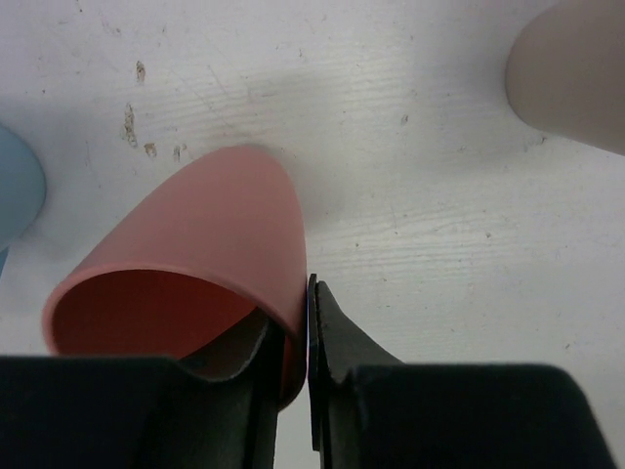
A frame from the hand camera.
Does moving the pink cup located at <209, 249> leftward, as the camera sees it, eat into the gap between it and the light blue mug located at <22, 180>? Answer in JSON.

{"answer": "yes"}

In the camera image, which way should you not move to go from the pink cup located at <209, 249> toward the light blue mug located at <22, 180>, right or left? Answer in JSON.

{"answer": "right"}

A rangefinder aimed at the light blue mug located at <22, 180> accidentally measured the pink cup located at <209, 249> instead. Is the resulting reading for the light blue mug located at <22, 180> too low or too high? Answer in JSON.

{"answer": "too low"}

